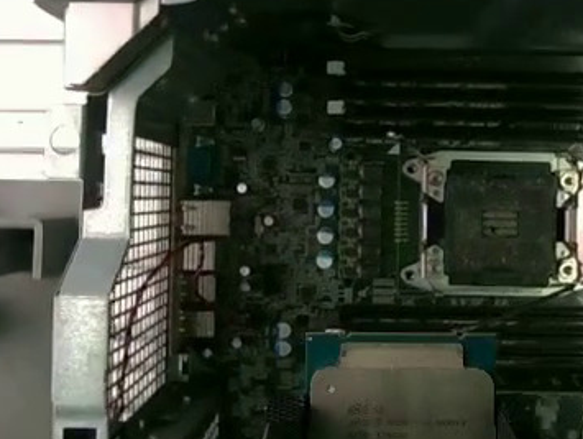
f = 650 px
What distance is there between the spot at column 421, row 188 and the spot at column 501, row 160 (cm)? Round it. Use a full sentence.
Measured in 3D, the distance from the spot at column 421, row 188 to the spot at column 501, row 160 is 5 centimeters.
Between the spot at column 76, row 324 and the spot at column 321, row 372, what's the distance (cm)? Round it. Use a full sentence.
The Euclidean distance from the spot at column 76, row 324 to the spot at column 321, row 372 measures 9 centimeters.
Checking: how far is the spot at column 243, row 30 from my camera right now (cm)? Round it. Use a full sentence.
The spot at column 243, row 30 is at a depth of 30 centimeters.
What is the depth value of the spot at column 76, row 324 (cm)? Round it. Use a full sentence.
From the look of it, the spot at column 76, row 324 is 20 centimeters from the camera.
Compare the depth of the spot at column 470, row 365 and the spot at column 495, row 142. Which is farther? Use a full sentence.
Of the spot at column 470, row 365 and the spot at column 495, row 142, the more remote from the camera is the spot at column 495, row 142.
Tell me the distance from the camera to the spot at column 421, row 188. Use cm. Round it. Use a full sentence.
The camera is separated from the spot at column 421, row 188 by 34 centimeters.
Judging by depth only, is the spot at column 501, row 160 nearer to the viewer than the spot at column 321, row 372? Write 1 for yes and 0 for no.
0
